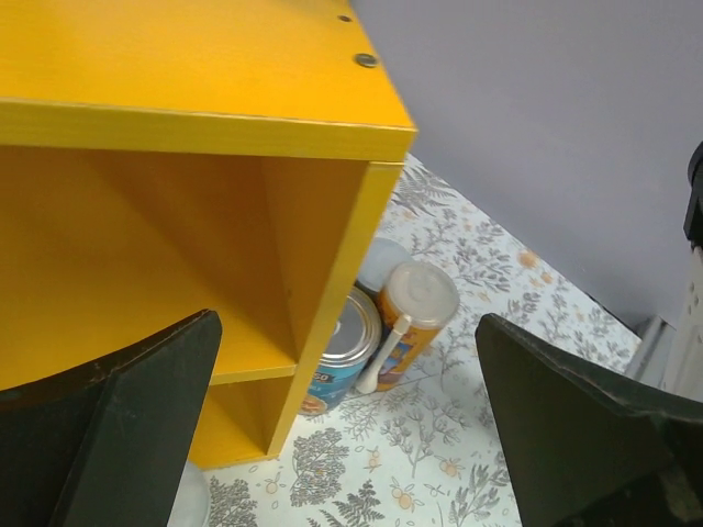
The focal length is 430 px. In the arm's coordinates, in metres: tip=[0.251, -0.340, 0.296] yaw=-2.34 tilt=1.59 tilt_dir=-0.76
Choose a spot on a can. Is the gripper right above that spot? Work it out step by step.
Can: pixel (355, 339)
Where the gripper would land: (254, 506)
Offset right in the image ≈ 0.055 m
Offset up in the image ≈ 0.104 m
Image right, in the arm's axes = (cos(yaw), sin(yaw)) = (cos(-2.34), sin(-2.34)) = (-0.696, -0.718)
Image up, in the arm's axes = (-sin(yaw), cos(yaw)) = (0.718, -0.696)
Move = offset right × image right + offset up × image up = 0.055 × (-0.696, -0.718) + 0.104 × (0.718, -0.696) = (0.036, -0.112) m
New position = tip + move = (0.251, -0.340) + (0.036, -0.112) = (0.287, -0.452) m
Distance to move = √(0.036² + (-0.112)²) = 0.118 m
Lined up (within 0.02 m)? 0.118 ≥ 0.02, so no
